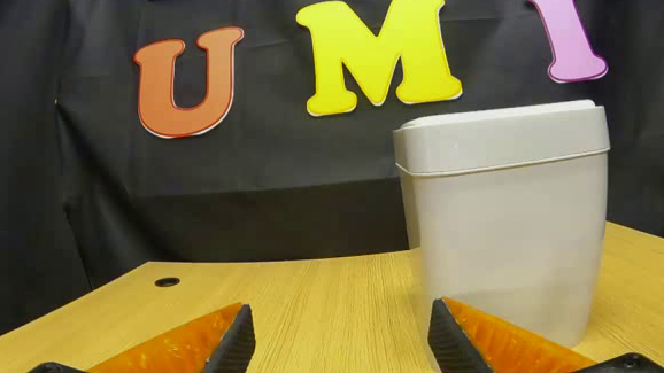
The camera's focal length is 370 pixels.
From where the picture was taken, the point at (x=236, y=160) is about 733 millimetres away.
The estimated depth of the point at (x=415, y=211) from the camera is 286 millimetres.
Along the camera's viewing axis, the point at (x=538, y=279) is 257 millimetres out.
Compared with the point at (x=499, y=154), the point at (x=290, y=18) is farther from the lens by 476 millimetres.
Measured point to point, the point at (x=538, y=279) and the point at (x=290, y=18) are 723 millimetres apart.
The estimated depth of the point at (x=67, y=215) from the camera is 731 millimetres.
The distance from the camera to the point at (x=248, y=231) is 739 millimetres.
